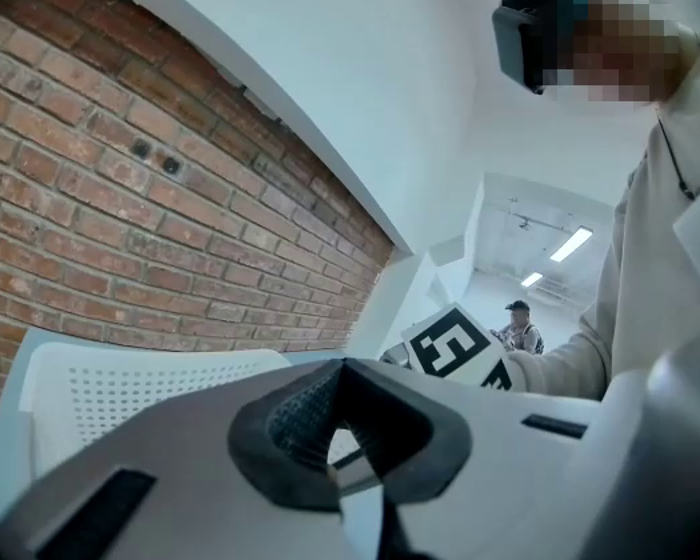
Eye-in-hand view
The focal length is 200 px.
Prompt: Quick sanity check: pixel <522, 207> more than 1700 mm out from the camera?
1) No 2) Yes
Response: 2

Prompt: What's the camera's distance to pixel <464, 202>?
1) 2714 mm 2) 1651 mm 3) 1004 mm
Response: 3

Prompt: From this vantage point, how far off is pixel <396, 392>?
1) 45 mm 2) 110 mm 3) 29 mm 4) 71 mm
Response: 4

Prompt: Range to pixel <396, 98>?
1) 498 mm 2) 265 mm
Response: 1

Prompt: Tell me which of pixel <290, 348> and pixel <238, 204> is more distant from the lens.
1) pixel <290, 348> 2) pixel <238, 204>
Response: 1

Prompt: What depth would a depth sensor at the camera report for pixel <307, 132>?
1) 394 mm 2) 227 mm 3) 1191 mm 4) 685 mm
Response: 1

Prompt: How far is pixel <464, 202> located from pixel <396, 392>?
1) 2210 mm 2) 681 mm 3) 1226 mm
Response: 3

